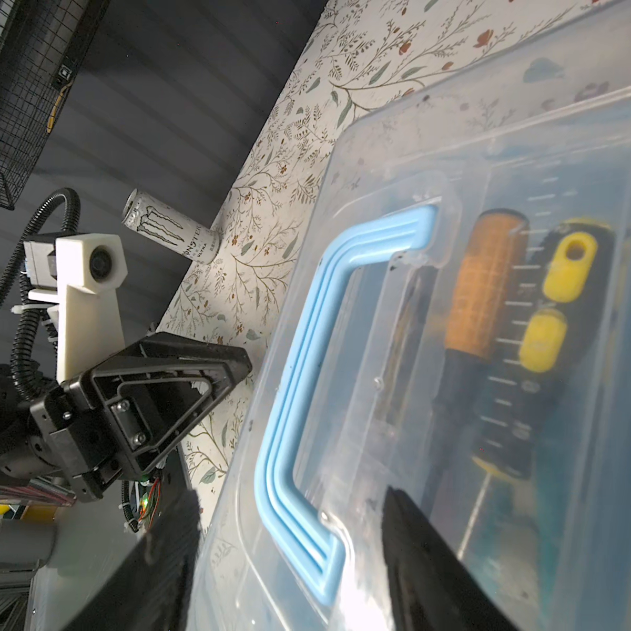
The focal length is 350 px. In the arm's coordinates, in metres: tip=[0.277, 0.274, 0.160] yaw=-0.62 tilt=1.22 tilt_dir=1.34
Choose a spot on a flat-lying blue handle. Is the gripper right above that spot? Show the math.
Flat-lying blue handle: pixel (371, 242)
Spot straight below the gripper: (500, 530)
Gap right in the picture ≈ 0.020 m, after correcting for the viewing angle (in raw pixels, the point is left of the landing spot)
Gap up in the picture ≈ 0.098 m
Picture right, in the arm's axes = (cos(yaw), sin(yaw)) = (cos(-0.62), sin(-0.62)) = (0.814, -0.581)
Picture up, in the arm's axes = (-sin(yaw), cos(yaw)) = (0.581, 0.814)
Move = gap right * picture right + gap up * picture up = 0.020 * (0.814, -0.581) + 0.098 * (0.581, 0.814) = (0.073, 0.068) m
New position = tip + move = (0.277, 0.274) + (0.073, 0.068) = (0.350, 0.342) m
Length of the move = sqrt(0.073^2 + 0.068^2) = 0.100 m
Lined up (within 0.02 m)? 0.100 >= 0.02, so no
